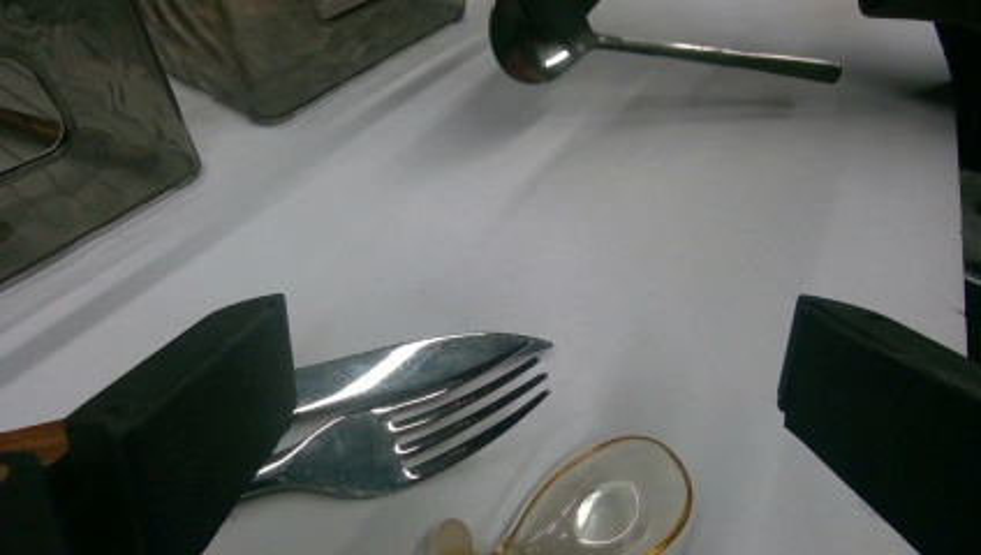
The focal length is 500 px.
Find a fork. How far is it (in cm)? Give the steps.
Location: (375, 449)
Endpoints: (387, 407), (410, 485)
Span in pixels = √((410 − 387)² + (485 − 407)²) = 81 px
True span ≈ 2.1 cm
Depth = focal length × true span / span in pixels = 500 × 2.1 / 81 = 13.0 cm
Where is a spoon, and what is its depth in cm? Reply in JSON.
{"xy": [542, 35], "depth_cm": 17.9}
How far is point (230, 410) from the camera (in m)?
0.069
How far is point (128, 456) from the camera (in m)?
0.051
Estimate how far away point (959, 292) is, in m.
0.188
